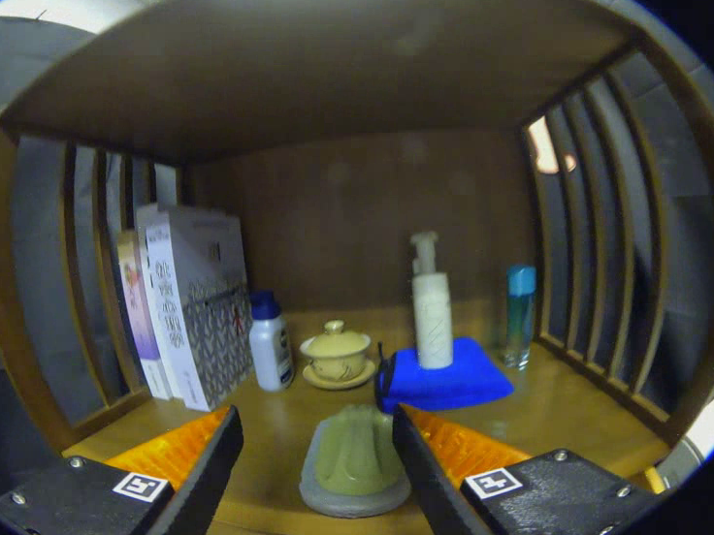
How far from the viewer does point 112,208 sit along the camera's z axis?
0.926 ft

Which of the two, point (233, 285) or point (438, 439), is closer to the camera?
point (438, 439)

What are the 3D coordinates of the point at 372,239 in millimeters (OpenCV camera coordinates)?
(21, -44, 437)

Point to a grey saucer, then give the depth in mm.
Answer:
[354,505], 136 mm

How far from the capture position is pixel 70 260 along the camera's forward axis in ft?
0.708

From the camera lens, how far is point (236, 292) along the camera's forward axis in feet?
1.279

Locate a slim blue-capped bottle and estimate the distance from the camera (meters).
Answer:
(519, 315), 0.344 meters

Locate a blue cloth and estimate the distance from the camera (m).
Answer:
(450, 379), 0.311 m

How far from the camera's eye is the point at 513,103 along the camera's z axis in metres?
0.299

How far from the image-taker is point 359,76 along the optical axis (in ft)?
0.796

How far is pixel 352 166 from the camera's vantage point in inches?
16.87

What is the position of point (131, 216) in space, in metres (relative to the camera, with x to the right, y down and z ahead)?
(-0.267, -0.074, 0.308)

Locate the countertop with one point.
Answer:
(557, 410)

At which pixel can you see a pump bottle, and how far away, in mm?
(433, 308), 356 mm

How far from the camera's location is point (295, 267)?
0.447 metres

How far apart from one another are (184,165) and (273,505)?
0.516 m

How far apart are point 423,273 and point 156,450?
33.5cm

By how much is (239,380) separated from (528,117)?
553mm

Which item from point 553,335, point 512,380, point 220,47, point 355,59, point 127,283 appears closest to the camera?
point 220,47

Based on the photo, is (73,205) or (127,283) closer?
(73,205)

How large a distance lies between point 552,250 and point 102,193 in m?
0.568

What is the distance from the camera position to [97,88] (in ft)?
0.490
